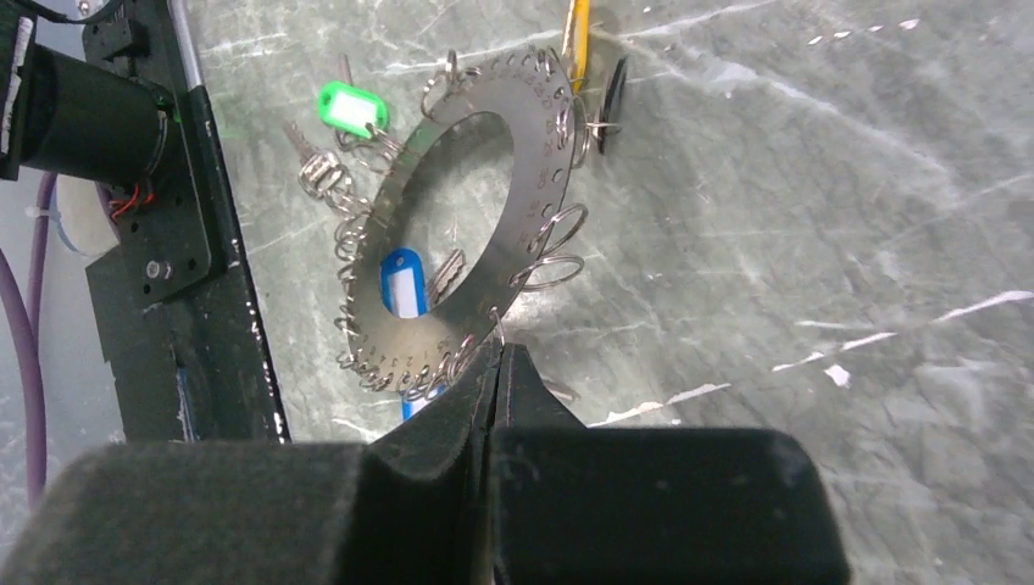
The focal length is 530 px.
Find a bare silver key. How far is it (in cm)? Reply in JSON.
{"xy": [454, 265], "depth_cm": 24.8}
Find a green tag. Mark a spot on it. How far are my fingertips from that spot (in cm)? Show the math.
Where the fingertips would meet: at (506, 356), depth ≈ 14.9 cm
Green tag: at (350, 109), depth ≈ 26.1 cm
Ahead = object depth − fingertip depth = 26.1 − 14.9 = 11.2 cm
Right of the fingertips ≈ -8.1 cm
Down from the fingertips ≈ -10.8 cm
Total distance = √(ahead² + right² + down²) = √(11.2² + (-8.1)² + (-10.8)²) = 17.5 cm
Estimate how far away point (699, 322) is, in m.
0.208
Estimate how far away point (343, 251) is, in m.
0.272
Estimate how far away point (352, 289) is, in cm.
24.3
